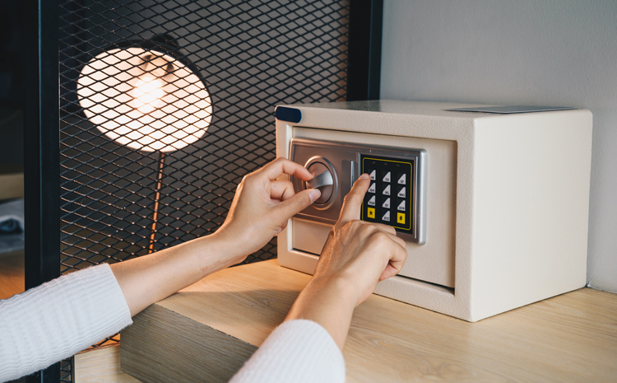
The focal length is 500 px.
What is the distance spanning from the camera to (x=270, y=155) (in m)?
1.09

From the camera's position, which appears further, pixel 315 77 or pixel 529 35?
pixel 315 77

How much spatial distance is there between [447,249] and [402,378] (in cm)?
20

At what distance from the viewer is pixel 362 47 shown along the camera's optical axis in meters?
1.00

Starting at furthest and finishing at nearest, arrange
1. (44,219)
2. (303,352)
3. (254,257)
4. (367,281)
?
1. (254,257)
2. (44,219)
3. (367,281)
4. (303,352)

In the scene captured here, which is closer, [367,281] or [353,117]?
[367,281]

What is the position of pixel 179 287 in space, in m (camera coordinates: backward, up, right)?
(-0.70, -0.14, -0.18)

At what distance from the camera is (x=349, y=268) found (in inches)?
21.6

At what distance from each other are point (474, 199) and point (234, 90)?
92 cm

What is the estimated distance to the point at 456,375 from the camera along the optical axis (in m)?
0.49

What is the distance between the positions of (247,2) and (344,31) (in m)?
0.25

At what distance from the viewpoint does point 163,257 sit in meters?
0.70

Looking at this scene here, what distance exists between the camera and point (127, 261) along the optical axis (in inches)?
27.4

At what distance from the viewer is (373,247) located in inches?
22.2

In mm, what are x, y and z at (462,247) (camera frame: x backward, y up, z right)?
(-600, -67, 185)

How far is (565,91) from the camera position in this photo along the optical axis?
2.45 feet

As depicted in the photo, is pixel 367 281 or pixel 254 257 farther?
pixel 254 257

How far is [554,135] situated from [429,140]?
0.18 meters

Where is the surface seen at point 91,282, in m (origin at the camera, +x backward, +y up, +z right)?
(-0.64, -0.12, -0.28)

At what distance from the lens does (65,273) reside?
801 millimetres

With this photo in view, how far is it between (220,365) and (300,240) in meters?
0.28

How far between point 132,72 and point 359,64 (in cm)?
44

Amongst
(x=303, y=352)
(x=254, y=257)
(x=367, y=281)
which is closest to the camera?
(x=303, y=352)
